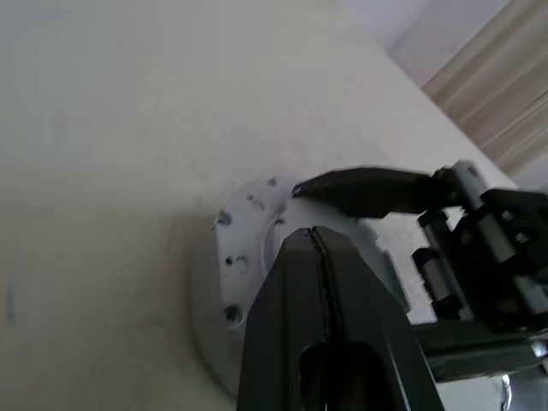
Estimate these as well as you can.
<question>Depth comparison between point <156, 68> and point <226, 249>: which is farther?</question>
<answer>point <156, 68></answer>
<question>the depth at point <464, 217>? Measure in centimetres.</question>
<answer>14.2cm</answer>
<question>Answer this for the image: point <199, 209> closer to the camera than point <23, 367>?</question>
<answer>no</answer>
